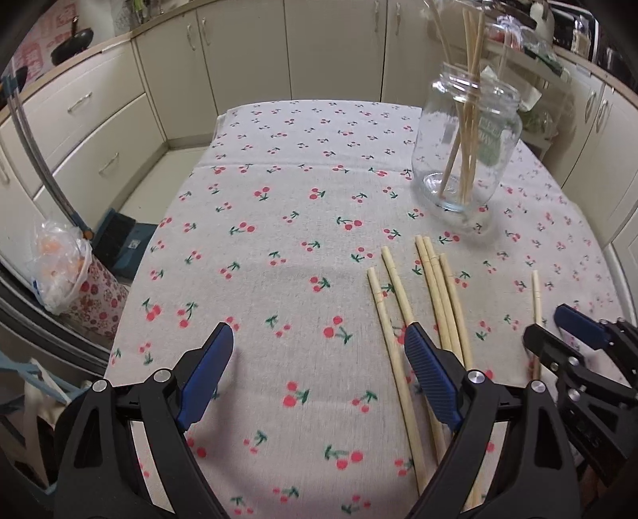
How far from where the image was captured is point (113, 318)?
1.613 feet

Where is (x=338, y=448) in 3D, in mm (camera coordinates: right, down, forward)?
(11, 93, 95)

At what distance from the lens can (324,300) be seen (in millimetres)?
146

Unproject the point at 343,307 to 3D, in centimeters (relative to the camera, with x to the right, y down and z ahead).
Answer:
(1.6, 2.8, 14.3)

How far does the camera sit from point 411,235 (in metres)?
0.176

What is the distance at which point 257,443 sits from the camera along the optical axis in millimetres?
96

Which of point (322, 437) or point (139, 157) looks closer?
point (322, 437)

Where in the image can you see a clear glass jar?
(467, 144)

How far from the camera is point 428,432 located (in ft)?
0.317

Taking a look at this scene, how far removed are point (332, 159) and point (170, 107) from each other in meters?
1.212

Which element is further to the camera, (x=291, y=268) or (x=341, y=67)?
(x=341, y=67)

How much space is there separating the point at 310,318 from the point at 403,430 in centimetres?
8.3

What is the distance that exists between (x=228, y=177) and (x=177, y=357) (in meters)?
0.169

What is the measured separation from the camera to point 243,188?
209 millimetres

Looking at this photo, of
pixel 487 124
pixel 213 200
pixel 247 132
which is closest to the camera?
pixel 487 124

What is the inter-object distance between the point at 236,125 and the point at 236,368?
305 mm

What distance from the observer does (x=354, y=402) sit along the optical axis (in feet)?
0.362

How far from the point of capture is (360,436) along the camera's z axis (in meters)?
0.099

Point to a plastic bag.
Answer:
[60,264]
